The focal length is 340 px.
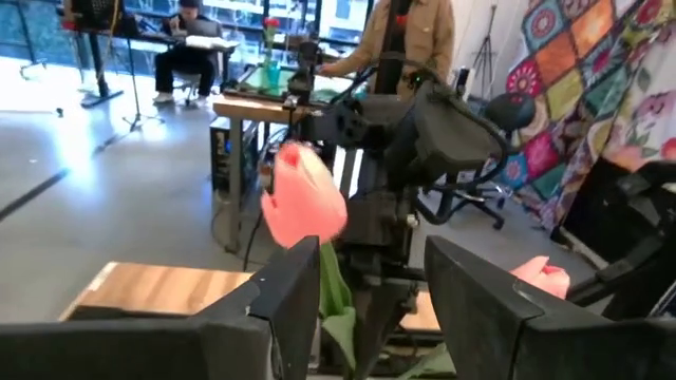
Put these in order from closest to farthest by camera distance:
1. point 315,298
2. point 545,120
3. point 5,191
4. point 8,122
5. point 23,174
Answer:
point 315,298, point 5,191, point 23,174, point 545,120, point 8,122

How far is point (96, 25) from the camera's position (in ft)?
9.99

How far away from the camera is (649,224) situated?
1.360ft

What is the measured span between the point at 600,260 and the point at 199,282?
2.52m

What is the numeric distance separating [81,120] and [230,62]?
1.54 meters

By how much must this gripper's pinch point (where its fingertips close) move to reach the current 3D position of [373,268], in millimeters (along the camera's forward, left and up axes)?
(160, -15, -40)

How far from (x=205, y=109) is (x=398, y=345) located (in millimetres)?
3980

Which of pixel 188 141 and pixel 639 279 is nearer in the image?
pixel 639 279

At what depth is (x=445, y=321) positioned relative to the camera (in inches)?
3.53

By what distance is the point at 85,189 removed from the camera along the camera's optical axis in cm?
223.2

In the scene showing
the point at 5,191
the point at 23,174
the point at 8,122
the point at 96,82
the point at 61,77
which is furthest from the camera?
the point at 61,77

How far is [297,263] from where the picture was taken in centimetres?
8.3

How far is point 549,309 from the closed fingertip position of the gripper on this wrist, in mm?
56

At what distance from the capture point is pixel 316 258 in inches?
3.63

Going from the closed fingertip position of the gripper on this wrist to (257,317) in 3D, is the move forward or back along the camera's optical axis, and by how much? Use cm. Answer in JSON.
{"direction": "back", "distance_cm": 5.1}

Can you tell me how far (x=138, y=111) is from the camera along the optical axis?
3.54m

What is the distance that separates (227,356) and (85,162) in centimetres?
313.5

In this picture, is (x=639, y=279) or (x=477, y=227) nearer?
(x=639, y=279)

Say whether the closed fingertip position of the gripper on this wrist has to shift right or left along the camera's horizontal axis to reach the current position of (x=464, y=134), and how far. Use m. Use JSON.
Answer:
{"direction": "right", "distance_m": 0.083}

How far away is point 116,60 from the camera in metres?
3.88

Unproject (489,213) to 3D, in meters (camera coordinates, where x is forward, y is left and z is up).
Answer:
(2.591, -1.124, -0.156)

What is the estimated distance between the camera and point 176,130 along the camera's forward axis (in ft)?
10.76

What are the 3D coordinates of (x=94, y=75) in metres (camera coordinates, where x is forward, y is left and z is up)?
(3.784, 2.764, 1.319)

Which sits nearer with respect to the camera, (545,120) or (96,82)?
(545,120)

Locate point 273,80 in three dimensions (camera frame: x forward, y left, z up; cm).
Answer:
(192.6, 38.7, 63.5)

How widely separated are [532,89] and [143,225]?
3.02 metres

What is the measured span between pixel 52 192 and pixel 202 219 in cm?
97.2
